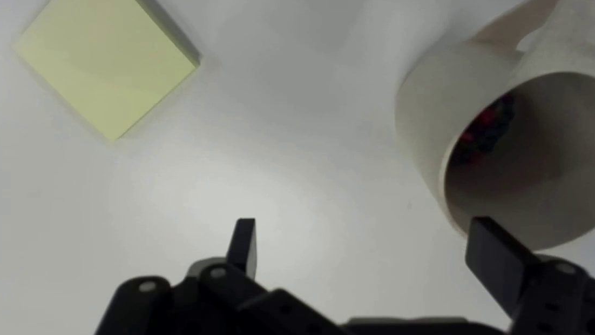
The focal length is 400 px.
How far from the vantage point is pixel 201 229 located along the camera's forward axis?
0.972 feet

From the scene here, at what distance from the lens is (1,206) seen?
0.294 m

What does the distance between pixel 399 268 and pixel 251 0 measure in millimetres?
214

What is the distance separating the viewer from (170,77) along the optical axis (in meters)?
0.236

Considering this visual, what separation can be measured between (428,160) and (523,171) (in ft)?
0.254

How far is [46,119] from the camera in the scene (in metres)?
0.263

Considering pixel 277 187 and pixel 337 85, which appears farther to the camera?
pixel 277 187

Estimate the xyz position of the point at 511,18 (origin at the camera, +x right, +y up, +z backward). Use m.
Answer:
(0.115, 0.080, -0.219)

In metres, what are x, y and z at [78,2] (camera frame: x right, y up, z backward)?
(-0.122, 0.091, -0.220)

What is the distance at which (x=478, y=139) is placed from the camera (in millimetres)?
239

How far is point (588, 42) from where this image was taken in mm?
142

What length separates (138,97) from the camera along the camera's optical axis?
24.1 centimetres

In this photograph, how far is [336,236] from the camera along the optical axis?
294mm

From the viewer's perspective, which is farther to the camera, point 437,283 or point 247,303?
point 437,283

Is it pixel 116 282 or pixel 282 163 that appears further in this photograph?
pixel 116 282

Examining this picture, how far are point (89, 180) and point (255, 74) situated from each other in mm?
145

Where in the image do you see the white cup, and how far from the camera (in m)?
(427, 114), 0.182 m

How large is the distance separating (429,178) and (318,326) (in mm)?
101
